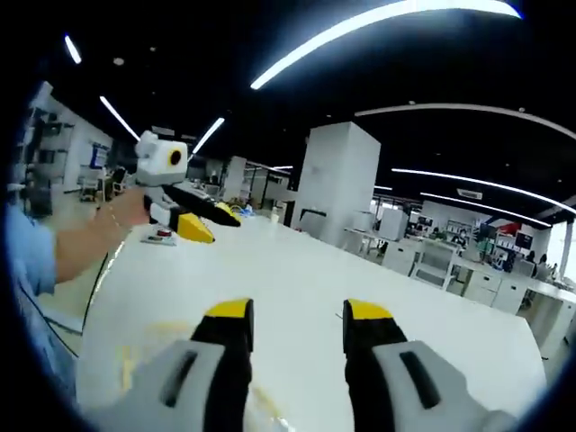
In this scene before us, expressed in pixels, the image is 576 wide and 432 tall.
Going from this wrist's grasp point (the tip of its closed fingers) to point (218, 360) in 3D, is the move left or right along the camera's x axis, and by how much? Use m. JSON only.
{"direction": "left", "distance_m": 0.039}

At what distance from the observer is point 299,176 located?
162.59 inches

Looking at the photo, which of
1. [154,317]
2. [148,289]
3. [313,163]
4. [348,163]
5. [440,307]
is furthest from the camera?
[313,163]

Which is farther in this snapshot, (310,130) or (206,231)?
(310,130)

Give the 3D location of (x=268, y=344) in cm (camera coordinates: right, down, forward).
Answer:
(-5.5, 23.1, 29.1)

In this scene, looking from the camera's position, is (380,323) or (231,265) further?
(231,265)

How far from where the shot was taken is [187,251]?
1.999 feet

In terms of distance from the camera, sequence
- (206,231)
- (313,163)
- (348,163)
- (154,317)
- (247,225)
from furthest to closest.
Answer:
(313,163) → (348,163) → (247,225) → (154,317) → (206,231)

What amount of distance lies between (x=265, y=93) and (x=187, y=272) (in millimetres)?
3289

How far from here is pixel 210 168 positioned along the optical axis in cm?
552.3

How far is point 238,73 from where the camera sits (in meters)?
2.211

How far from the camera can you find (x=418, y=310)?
19.25 inches

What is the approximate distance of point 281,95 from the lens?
109.59 inches

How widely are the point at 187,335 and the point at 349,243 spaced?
3.098 m

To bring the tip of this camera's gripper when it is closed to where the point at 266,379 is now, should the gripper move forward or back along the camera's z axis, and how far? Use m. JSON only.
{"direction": "forward", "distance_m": 0.078}

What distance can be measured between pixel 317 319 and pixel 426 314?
1.252 ft

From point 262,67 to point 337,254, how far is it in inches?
104.99

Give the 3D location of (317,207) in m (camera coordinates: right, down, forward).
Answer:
(0.323, -0.195, 3.311)

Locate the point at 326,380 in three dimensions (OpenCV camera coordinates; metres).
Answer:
(0.044, 0.260, 0.219)

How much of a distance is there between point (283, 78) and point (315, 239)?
2475 mm

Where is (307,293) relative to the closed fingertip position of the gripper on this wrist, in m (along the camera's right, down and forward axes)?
(0.014, 0.169, 0.407)

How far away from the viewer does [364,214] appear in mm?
2696

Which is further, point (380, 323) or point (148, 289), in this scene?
point (148, 289)

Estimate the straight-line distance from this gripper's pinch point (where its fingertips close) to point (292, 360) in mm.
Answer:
231

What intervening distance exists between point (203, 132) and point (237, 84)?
3.017 meters

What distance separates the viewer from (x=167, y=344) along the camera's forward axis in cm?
20.3

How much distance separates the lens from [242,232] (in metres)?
1.114
